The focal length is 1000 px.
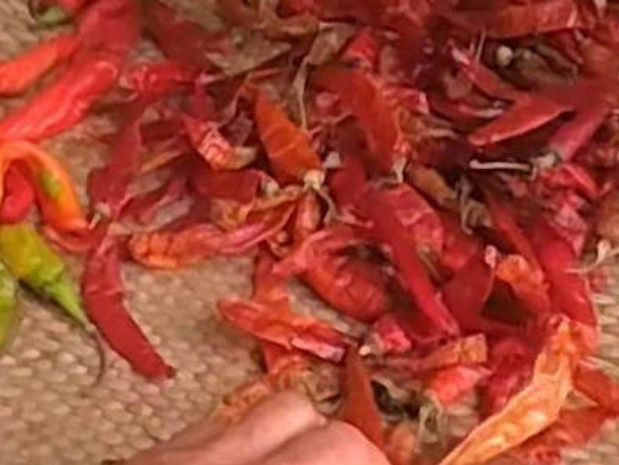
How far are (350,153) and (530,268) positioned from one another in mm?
115

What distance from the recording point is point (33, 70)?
0.554 m

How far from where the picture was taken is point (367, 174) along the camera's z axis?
507 mm

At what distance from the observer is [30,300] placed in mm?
458

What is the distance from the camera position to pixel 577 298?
1.435ft

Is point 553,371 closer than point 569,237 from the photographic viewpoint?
Yes

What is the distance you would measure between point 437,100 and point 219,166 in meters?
0.134

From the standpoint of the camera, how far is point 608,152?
1.642 feet

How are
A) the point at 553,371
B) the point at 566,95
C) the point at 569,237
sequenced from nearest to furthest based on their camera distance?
1. the point at 553,371
2. the point at 569,237
3. the point at 566,95

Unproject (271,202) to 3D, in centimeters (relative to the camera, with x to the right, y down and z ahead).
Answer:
(-1.8, -1.4, 46.9)

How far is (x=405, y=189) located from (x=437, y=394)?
0.404ft

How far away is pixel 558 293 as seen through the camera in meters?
0.438

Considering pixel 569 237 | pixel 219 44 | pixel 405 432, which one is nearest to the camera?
pixel 405 432

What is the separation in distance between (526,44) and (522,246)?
0.534ft

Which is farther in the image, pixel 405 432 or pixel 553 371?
pixel 405 432

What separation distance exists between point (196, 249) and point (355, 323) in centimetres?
8.2

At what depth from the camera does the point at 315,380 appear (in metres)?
0.421

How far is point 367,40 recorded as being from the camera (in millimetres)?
577

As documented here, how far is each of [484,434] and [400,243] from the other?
12.4cm

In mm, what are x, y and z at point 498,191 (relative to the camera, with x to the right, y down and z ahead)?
(90, -20, 484)

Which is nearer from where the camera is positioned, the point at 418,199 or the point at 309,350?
the point at 309,350

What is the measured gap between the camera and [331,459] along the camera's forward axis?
293mm

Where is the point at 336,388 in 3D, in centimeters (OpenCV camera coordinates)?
(1.1, 6.5, 42.1)
